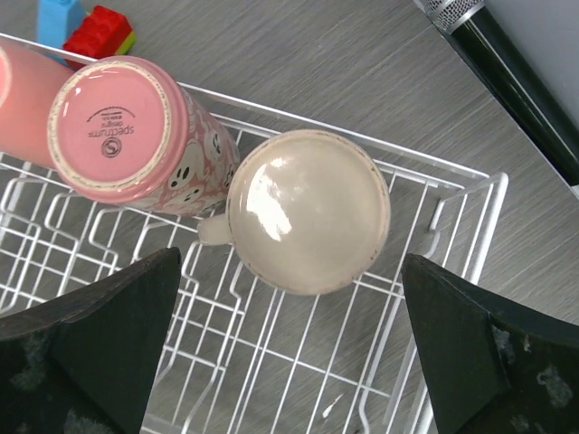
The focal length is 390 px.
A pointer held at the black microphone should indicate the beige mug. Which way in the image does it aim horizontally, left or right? Left
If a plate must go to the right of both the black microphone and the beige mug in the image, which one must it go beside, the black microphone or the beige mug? The black microphone
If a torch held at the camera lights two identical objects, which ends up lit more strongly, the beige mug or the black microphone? The beige mug
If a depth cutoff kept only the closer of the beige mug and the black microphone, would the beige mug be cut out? No
